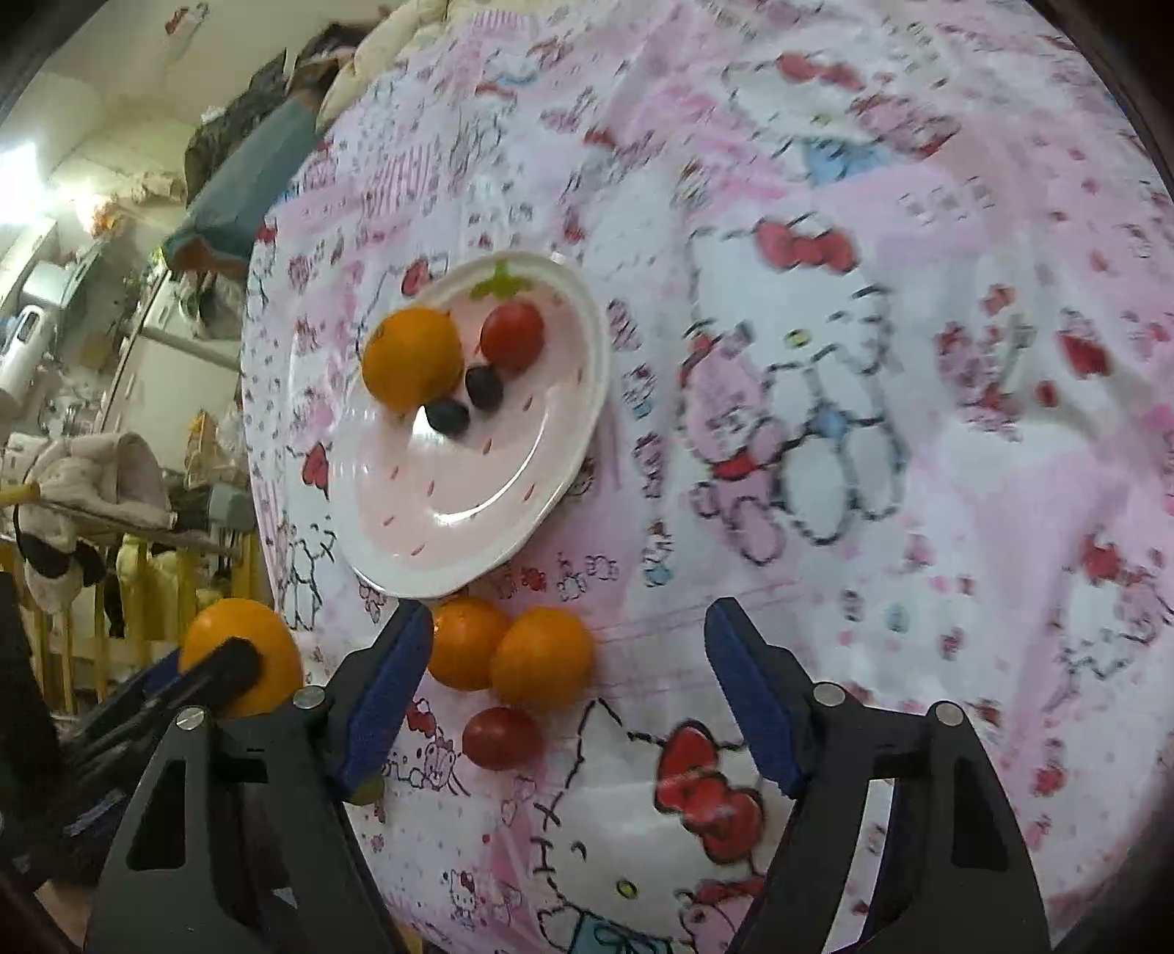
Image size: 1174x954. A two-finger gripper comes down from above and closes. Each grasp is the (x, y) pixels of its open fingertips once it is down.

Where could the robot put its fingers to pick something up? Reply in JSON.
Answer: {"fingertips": [[375, 423], [446, 295]]}

